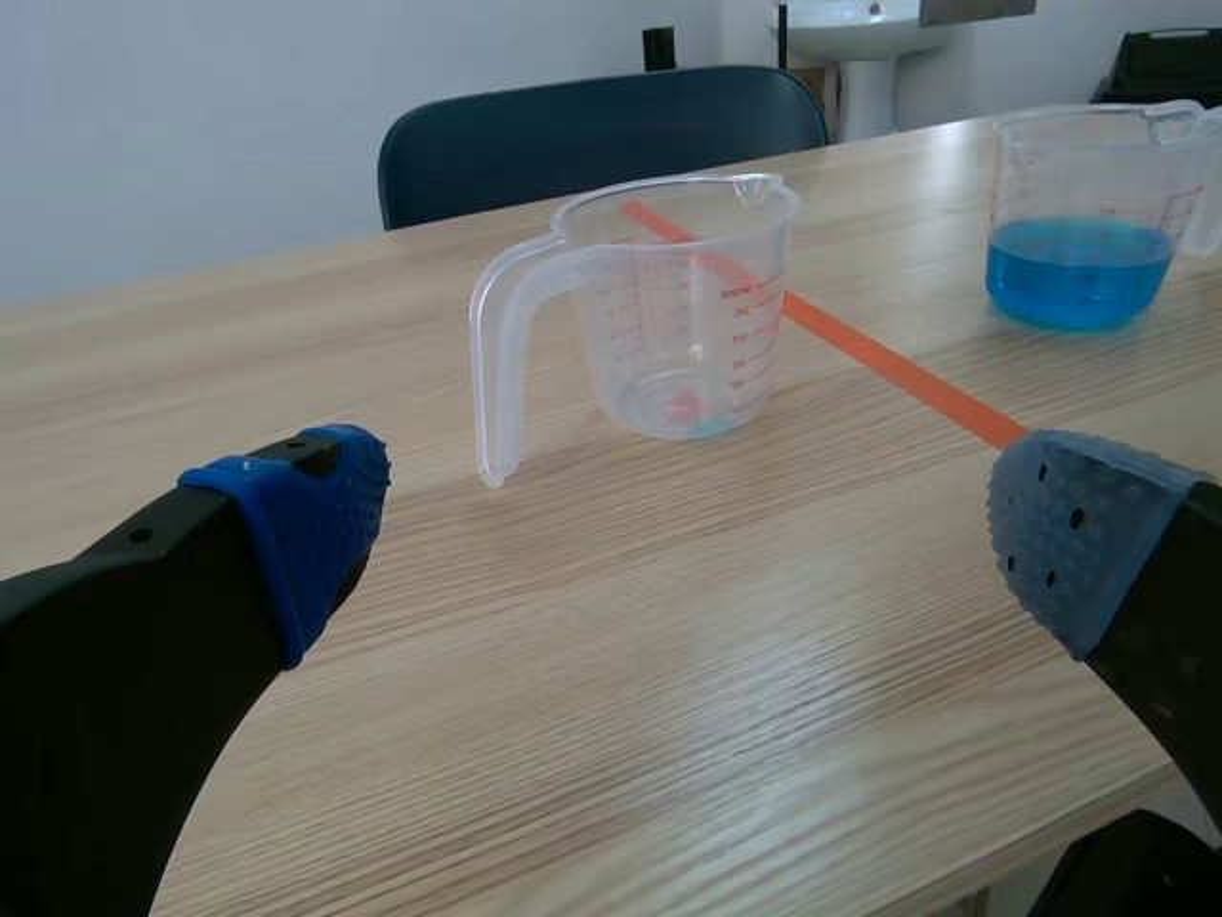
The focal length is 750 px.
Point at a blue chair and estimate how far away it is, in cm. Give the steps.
Pixel: (594, 134)
Opposite edges: (378, 172), (809, 89)
Size in the image = √((809 - 378)² + (172 - 89)²) = 439 px
Physical size ≈ 41.6 cm
Depth = focal length × physical size / size in the image = 750 × 41.6 / 439 = 71.1 cm
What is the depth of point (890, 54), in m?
2.089
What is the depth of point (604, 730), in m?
0.195
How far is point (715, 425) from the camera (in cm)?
30.6
